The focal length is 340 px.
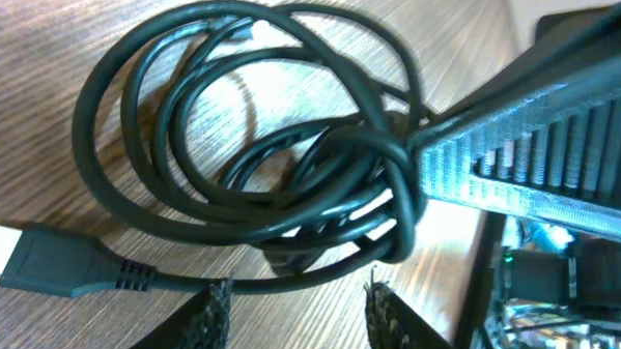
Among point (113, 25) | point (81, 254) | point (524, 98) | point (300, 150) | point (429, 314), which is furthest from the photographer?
point (429, 314)

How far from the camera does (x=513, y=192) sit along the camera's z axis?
0.312 feet

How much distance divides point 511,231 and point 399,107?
285 mm

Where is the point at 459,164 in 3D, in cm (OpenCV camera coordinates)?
(4.1, -0.3, 9.4)

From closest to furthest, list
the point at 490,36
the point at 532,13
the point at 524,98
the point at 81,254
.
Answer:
the point at 524,98 → the point at 81,254 → the point at 490,36 → the point at 532,13

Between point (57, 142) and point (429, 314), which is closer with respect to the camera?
point (57, 142)

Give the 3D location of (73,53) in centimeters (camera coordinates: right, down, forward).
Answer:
(-8.9, -4.5, 12.3)

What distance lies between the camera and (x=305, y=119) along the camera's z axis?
8.48 inches

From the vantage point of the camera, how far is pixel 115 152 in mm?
132

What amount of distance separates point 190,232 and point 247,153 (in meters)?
0.082

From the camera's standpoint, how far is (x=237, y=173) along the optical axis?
173mm

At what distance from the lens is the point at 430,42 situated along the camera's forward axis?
0.374 m

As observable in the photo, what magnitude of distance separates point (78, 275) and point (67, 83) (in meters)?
0.070

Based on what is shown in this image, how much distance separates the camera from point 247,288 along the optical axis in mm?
127

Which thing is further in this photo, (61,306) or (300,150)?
(300,150)

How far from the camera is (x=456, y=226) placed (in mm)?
400

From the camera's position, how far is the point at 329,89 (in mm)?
235

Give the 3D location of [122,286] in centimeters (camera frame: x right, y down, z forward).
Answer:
(-6.7, 4.0, 11.8)

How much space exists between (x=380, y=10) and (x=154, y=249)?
268mm

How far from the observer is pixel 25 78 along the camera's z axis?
0.112 m

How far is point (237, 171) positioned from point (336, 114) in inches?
3.79

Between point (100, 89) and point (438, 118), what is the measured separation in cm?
10.7

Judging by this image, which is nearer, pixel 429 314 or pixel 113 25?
pixel 113 25
